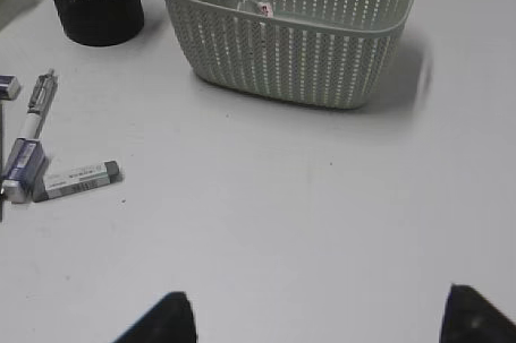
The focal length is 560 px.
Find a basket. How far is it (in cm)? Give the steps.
Location: (323, 48)
Edge pixels: (177, 37), (399, 37)
Apparent span = 399 - 177 = 222 px
Physical span ≈ 18.8 cm
Depth = focal length * physical span / apparent span = 560 * 18.8 / 222 = 47.4 cm
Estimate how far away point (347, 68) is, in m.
0.460
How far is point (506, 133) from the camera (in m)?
0.502
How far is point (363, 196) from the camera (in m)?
0.447
